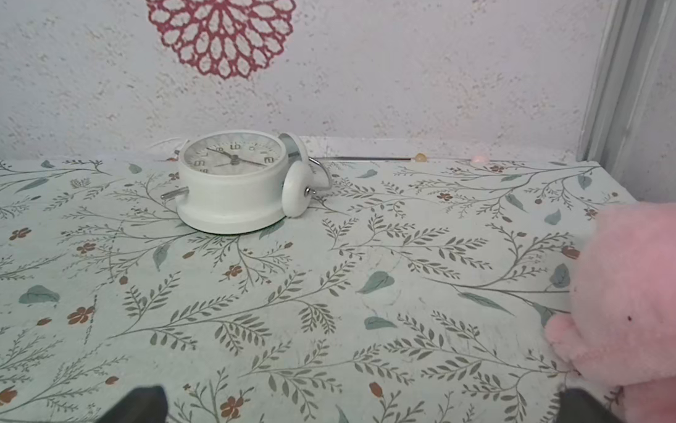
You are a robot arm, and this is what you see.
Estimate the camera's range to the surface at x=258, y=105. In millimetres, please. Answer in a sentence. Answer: The distance between the lens and the surface at x=258, y=105 is 523 millimetres.
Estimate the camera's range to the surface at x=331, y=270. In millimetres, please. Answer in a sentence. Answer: The distance between the lens and the surface at x=331, y=270 is 344 millimetres.
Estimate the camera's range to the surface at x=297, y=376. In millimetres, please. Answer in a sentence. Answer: The distance between the lens and the surface at x=297, y=376 is 269 millimetres.
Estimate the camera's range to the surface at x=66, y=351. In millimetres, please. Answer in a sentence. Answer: The distance between the lens and the surface at x=66, y=351 is 290 millimetres.
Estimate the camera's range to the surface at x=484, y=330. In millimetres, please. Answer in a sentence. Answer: The distance between the lens and the surface at x=484, y=330 is 292 millimetres.
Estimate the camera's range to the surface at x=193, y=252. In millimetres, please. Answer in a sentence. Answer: The distance between the lens and the surface at x=193, y=252 is 369 millimetres.
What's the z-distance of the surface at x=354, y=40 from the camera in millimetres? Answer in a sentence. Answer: The surface at x=354, y=40 is at a depth of 478 millimetres.
